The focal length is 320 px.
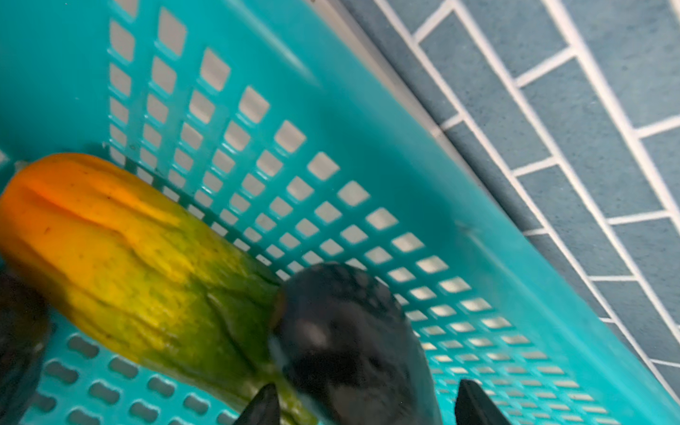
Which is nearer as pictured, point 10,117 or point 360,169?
point 360,169

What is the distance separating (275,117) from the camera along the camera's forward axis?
79 mm

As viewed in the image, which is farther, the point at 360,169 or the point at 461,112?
the point at 461,112

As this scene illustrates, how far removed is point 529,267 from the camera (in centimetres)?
8.6

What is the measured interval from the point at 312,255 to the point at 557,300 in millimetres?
81

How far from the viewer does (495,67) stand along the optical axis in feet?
0.636

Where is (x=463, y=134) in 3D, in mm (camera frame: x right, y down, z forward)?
(98, -57, 243)

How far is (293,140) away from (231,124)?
0.059 ft

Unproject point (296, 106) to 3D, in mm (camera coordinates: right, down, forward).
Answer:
(-10, -23, 75)

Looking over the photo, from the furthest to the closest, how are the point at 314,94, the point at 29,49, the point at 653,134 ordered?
the point at 653,134
the point at 29,49
the point at 314,94

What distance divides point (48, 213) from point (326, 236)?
79mm

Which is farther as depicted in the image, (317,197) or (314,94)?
(317,197)

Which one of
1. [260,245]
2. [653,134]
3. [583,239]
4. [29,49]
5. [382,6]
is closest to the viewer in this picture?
[29,49]

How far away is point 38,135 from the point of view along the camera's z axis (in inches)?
4.43

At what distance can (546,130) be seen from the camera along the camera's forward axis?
0.201m

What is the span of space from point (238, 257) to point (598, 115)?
21.0cm

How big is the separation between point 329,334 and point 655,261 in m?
0.272

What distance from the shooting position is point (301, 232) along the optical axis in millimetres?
110

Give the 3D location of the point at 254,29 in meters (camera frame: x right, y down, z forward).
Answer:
(-0.017, -0.035, 0.067)

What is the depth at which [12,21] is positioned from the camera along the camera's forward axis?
8.7 centimetres

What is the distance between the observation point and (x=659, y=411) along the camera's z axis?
10.6 cm

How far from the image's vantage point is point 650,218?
7.80 inches

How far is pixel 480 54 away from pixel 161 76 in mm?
184
